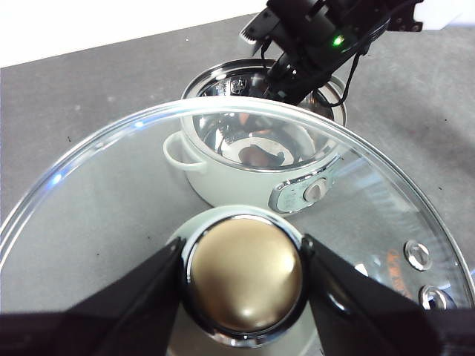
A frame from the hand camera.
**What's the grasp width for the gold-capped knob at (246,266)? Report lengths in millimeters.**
around 35 millimeters

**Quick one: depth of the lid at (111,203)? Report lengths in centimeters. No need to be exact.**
around 53 centimeters

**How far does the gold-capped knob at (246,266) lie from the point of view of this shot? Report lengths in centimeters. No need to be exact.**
around 10 centimeters

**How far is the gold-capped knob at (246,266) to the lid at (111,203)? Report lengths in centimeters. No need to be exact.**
around 47 centimeters

